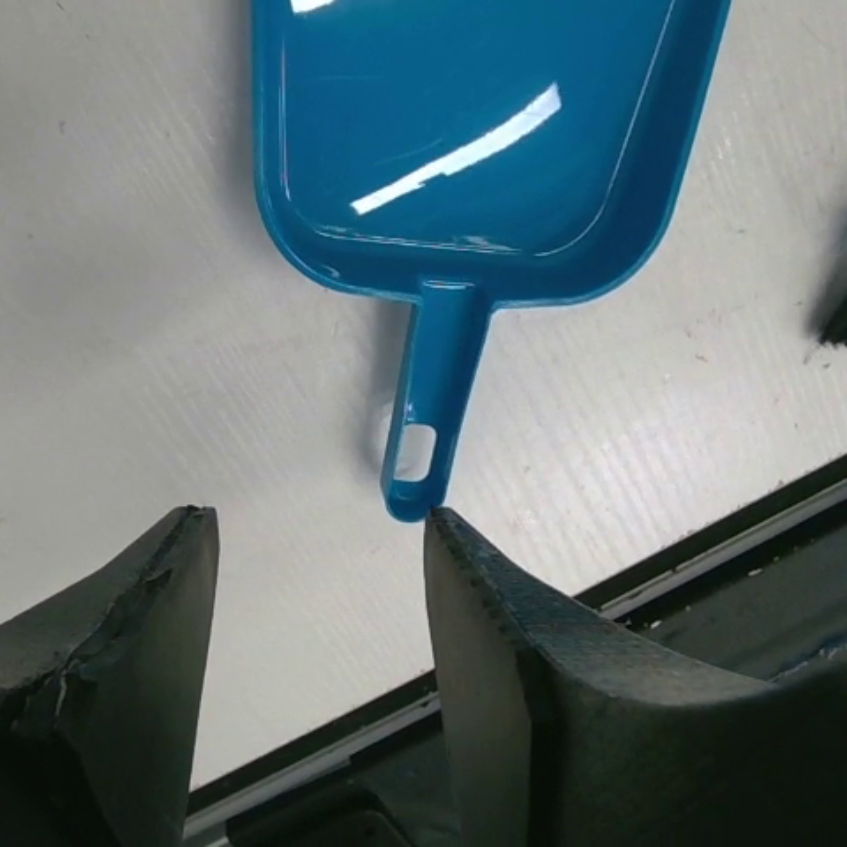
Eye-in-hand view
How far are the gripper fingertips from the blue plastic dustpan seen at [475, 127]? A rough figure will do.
13 cm
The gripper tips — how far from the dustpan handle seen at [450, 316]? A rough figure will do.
10 cm
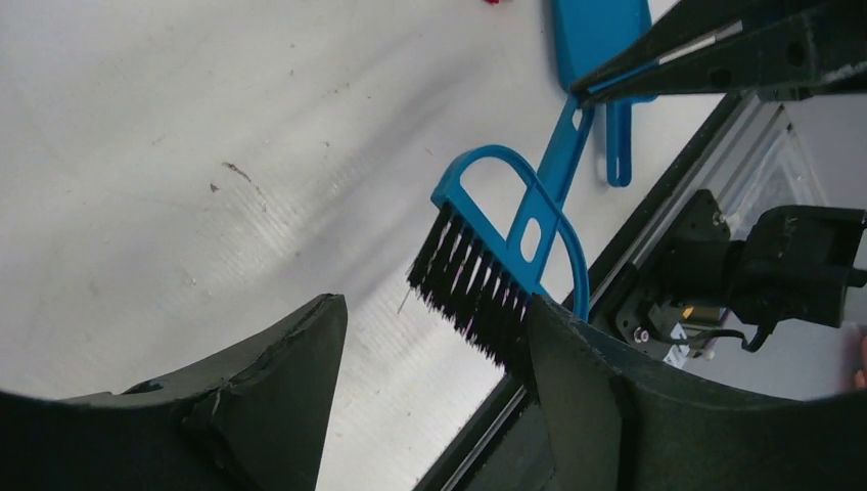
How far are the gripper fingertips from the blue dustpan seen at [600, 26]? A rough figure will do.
36 cm
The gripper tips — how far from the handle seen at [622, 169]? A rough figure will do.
30 cm
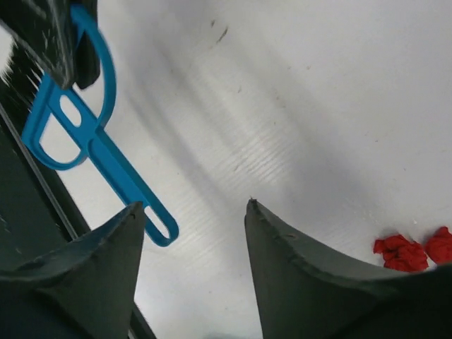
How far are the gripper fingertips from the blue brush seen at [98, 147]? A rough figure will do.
7 cm
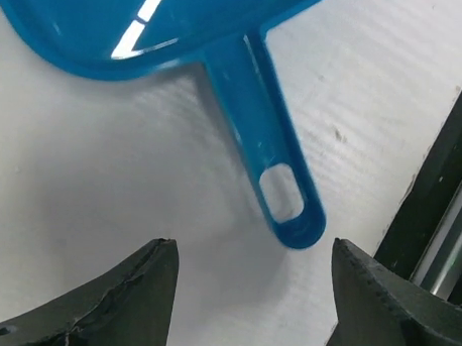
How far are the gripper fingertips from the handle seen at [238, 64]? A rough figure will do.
6 cm
